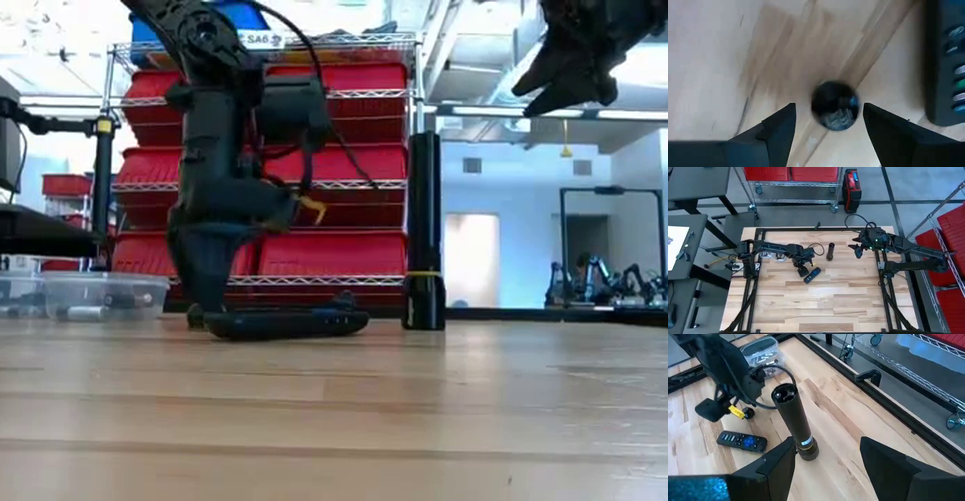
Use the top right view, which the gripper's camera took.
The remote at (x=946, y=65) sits 8.5 cm from the gripper's fingertips.
